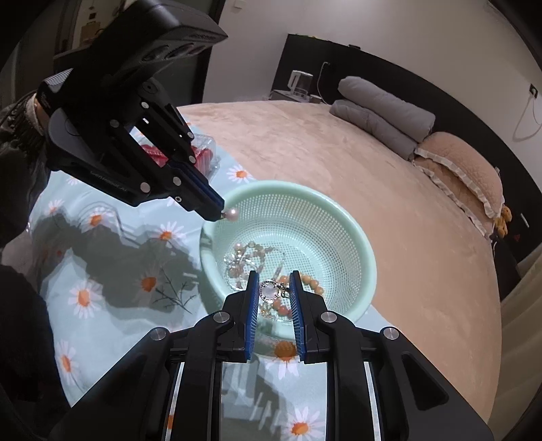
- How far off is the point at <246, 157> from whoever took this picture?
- The depth is 466 mm.
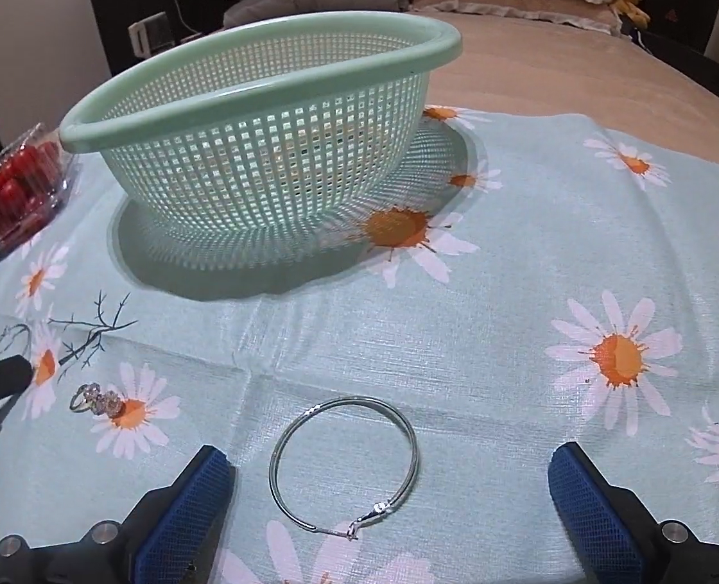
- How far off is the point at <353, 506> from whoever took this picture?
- The depth is 89 mm.
